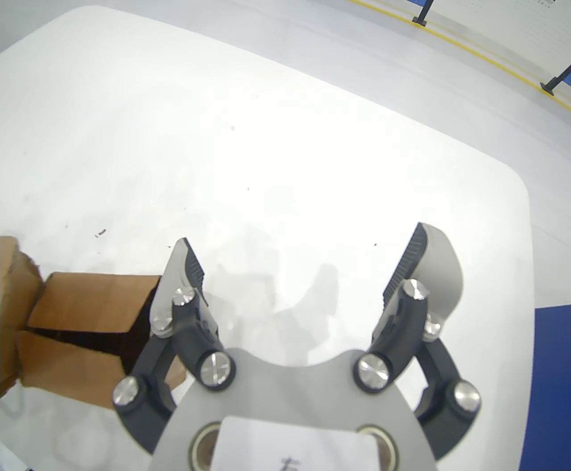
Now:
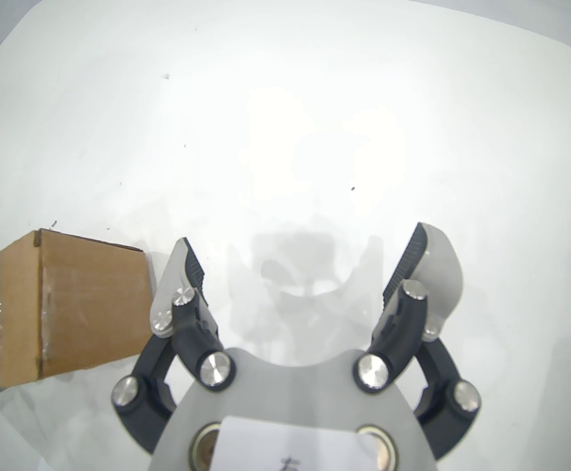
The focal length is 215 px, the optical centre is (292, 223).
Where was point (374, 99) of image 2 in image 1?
[387, 186]
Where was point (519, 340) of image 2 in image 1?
[478, 360]
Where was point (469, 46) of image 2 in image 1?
[445, 161]
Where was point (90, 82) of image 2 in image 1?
[152, 109]
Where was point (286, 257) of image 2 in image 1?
[329, 290]
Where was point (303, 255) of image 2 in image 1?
[341, 289]
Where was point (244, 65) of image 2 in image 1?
[297, 138]
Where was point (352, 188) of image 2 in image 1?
[374, 245]
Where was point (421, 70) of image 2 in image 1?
[416, 172]
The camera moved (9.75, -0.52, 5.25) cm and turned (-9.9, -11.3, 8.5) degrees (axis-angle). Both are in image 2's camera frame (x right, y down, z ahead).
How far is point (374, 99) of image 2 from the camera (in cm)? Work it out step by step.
Same point in image 1: (387, 186)
Lens distortion: small
Without the rotation = (387, 186) rotated by (9.9, 11.3, -8.5) degrees = (440, 119)
Parallax in x = 440 − 374 = 66 px
Pixels from centre = 440 − 292 = 148 px
Depth = (focal length × move right − pixels from centre × move ahead) ÷ parallax = (215 × 9.75 − 148 × 5.25) ÷ 66 = (2096.25 − 777) ÷ 66 = 1319.25 ÷ 66 = 20.0 cm
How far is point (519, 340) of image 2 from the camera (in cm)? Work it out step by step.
Same point in image 1: (478, 360)
Lens distortion: too large to triangulate
Depth ≈ 14.3 cm
